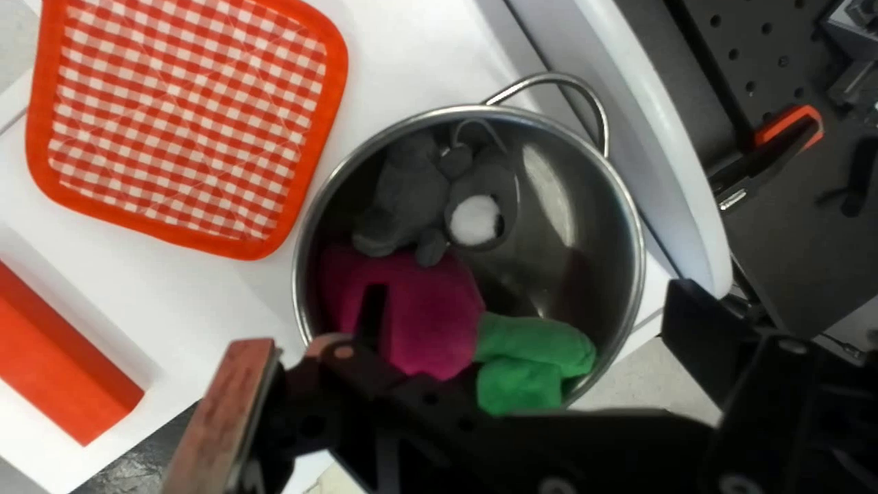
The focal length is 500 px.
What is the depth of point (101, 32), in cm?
19.0
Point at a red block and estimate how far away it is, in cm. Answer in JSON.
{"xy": [62, 357], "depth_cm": 21.2}
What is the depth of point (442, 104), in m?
0.214
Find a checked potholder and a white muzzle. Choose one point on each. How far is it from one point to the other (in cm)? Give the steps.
Checked potholder: at (186, 123), depth ≈ 20.5 cm
White muzzle: at (473, 219), depth ≈ 20.0 cm
Difference in the image plane ≈ 12.3 cm
Depth difference = 20.5 - 20.0 = 0.5 cm
Straight-line distance = sqrt(difference in the image plane^2 + depth difference^2) = sqrt(12.3^2 + 0.5^2) = 12.3 cm
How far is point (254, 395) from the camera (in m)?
0.097
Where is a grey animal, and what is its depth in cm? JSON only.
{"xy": [411, 195], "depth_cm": 19.1}
